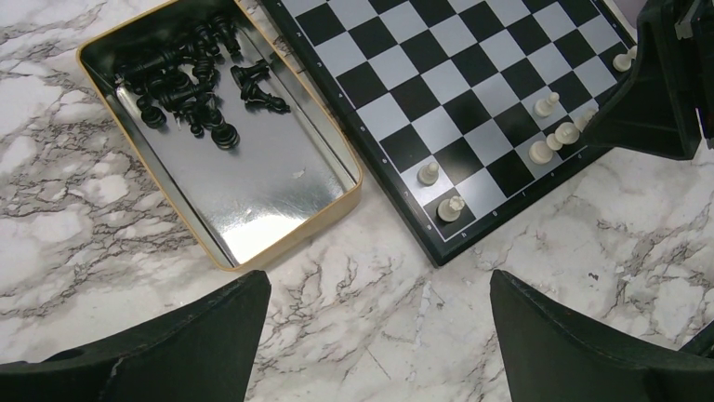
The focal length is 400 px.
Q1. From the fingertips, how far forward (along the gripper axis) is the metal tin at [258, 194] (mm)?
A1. 141

